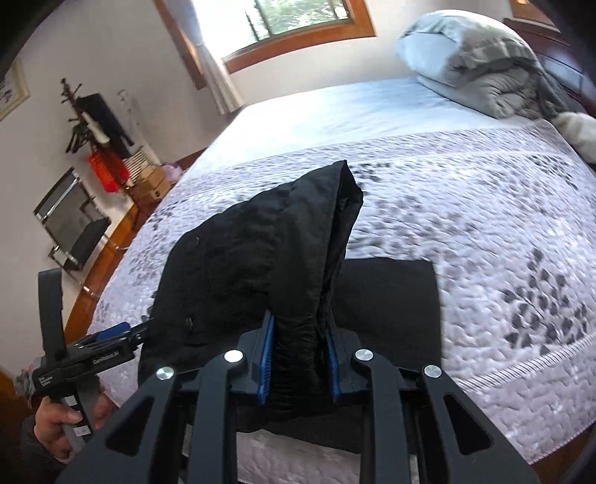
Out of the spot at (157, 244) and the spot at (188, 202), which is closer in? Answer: the spot at (157, 244)
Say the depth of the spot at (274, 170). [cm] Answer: 61.0cm
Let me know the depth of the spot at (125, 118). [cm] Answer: 164.6cm
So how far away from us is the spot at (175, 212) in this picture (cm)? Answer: 64.2cm
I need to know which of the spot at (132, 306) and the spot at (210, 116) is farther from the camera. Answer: the spot at (210, 116)
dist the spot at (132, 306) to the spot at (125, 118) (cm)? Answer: 252.3cm
